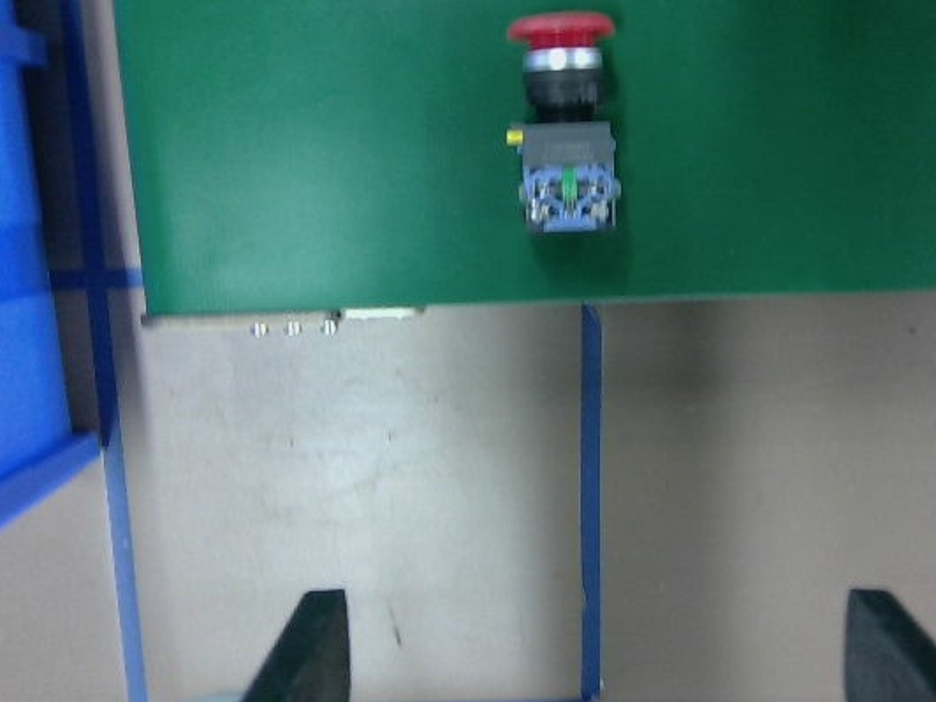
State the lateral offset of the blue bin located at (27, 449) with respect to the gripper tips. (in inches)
Left by 9.6in.

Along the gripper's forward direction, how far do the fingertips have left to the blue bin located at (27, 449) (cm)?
20.0cm.

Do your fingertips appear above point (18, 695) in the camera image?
Yes.

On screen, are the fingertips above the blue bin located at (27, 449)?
No.

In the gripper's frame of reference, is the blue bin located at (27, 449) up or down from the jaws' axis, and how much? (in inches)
Down by 1.0in.

